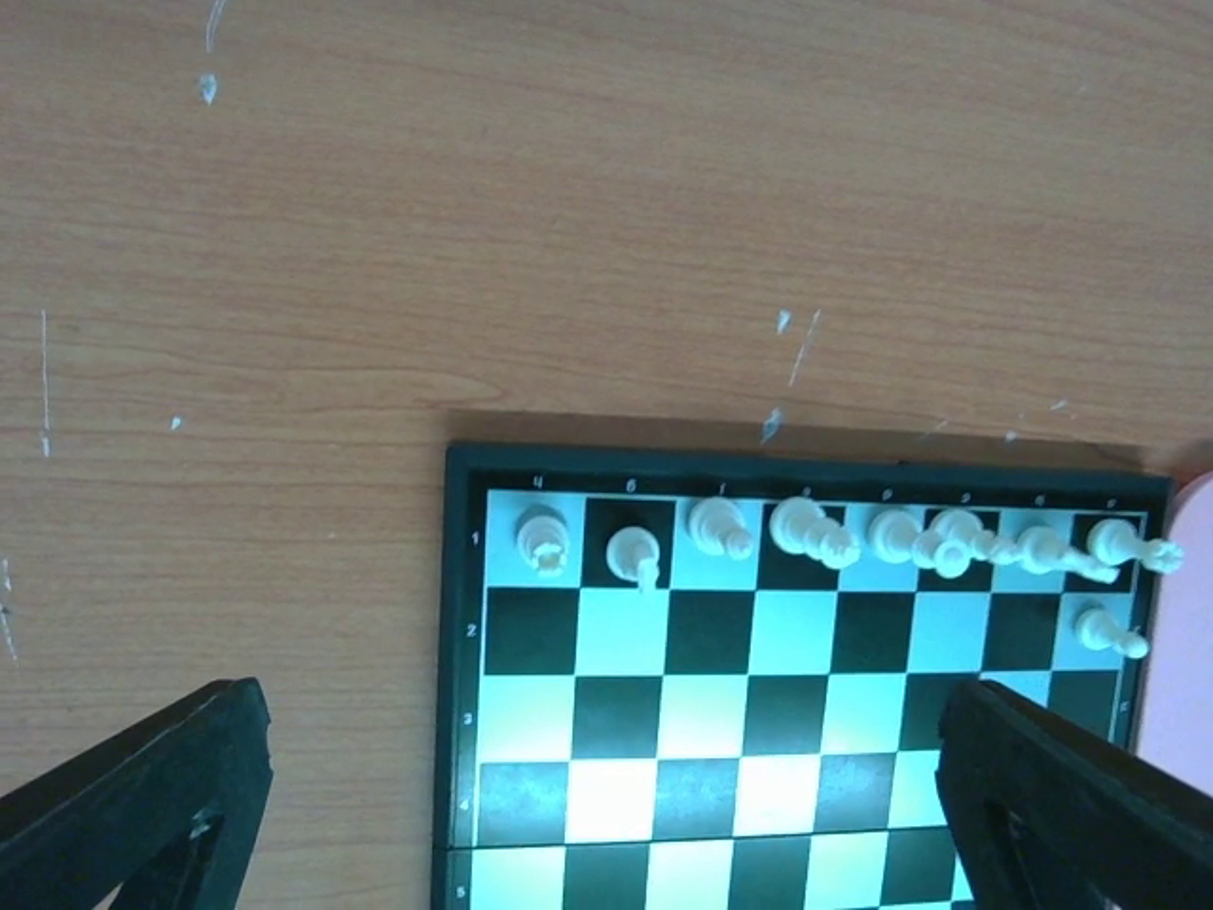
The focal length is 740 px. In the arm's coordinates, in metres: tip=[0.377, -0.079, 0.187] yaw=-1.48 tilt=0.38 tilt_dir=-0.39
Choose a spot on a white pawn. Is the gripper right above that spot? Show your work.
White pawn: pixel (717, 531)
Going straight down, the gripper lands at: (520, 517)
Error right in the picture ≈ 0.064 m
Error up in the picture ≈ -0.004 m
Picture right, in the arm's axes = (cos(yaw), sin(yaw)) = (cos(-1.48), sin(-1.48)) = (0.091, -0.996)
Picture up, in the arm's axes = (-sin(yaw), cos(yaw)) = (0.996, 0.091)
Move = error right × picture right + error up × picture up = 0.064 × (0.091, -0.996) + (-0.004) × (0.996, 0.091) = (0.002, -0.064) m
Goal = tip + move = (0.377, -0.079) + (0.002, -0.064) = (0.379, -0.143) m
Distance to move = √(0.002² + (-0.064)²) = 0.064 m
Lined up (within 0.02 m)? 0.064 ≥ 0.02, so no
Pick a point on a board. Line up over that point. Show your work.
Board: pixel (713, 740)
Going straight down, the gripper lands at: (520, 517)
Error right in the picture ≈ 0.069 m
Error up in the picture ≈ -0.085 m
Picture right, in the arm's axes = (cos(yaw), sin(yaw)) = (cos(-1.48), sin(-1.48)) = (0.091, -0.996)
Picture up, in the arm's axes = (-sin(yaw), cos(yaw)) = (0.996, 0.091)
Move = error right × picture right + error up × picture up = 0.069 × (0.091, -0.996) + (-0.085) × (0.996, 0.091) = (-0.078, -0.076) m
Goal = tip + move = (0.377, -0.079) + (-0.078, -0.076) = (0.299, -0.155) m
Distance to move = √((-0.078)² + (-0.076)²) = 0.109 m
Lined up before moving (within 0.02 m)? 0.109 ≥ 0.02, so no
